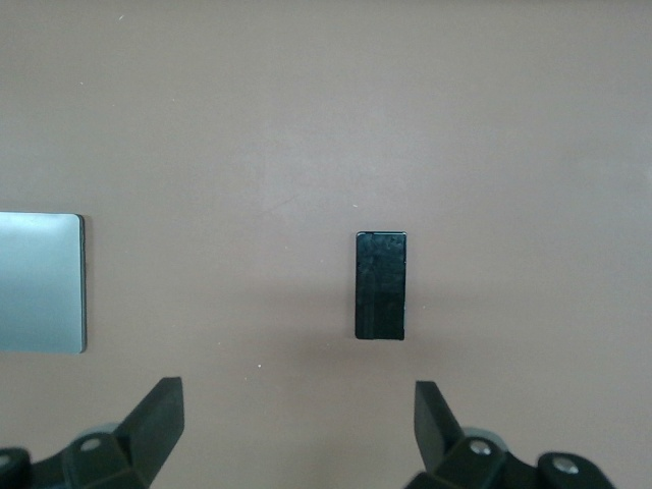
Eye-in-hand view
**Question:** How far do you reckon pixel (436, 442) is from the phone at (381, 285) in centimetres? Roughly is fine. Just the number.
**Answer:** 45

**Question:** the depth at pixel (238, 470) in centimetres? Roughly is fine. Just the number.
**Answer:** 61

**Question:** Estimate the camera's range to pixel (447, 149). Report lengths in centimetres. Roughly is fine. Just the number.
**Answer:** 56

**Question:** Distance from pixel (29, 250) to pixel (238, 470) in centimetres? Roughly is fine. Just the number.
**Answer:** 46

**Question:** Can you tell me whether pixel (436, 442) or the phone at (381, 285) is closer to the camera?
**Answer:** pixel (436, 442)

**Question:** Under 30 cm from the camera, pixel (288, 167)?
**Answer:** Nope

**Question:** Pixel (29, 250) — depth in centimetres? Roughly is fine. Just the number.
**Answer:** 58

